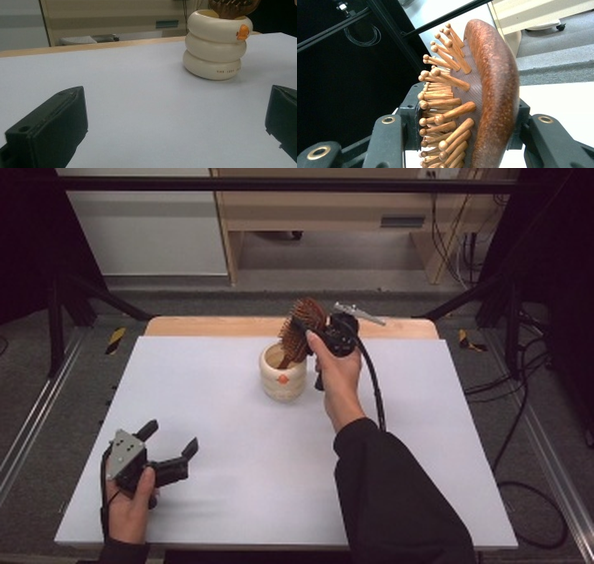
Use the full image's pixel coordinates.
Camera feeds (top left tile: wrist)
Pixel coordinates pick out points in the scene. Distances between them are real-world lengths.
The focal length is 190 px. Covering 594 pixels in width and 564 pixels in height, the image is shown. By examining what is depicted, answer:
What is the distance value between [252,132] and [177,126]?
87 millimetres

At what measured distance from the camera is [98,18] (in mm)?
1369

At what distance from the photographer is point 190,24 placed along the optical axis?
30.0cm

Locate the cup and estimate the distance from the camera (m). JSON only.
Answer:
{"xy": [216, 45], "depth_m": 0.284}

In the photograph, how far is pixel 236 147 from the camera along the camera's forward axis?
195 mm

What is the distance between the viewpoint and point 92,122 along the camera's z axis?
219mm

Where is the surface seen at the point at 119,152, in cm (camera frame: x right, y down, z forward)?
(-2.8, 6.6, 18.5)

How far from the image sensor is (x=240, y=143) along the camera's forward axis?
20.0cm

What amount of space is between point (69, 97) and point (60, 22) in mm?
1395

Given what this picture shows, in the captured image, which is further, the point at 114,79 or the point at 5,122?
the point at 114,79

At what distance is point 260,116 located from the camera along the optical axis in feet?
0.781

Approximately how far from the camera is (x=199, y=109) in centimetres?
24.6

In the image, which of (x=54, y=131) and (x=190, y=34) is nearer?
(x=54, y=131)

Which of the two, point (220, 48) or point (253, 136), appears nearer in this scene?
point (253, 136)

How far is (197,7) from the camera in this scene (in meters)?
1.603

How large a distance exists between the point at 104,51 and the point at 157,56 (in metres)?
0.113

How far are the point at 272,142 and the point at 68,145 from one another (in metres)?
0.213

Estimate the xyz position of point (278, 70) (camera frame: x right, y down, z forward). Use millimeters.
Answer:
(257, -27, 360)
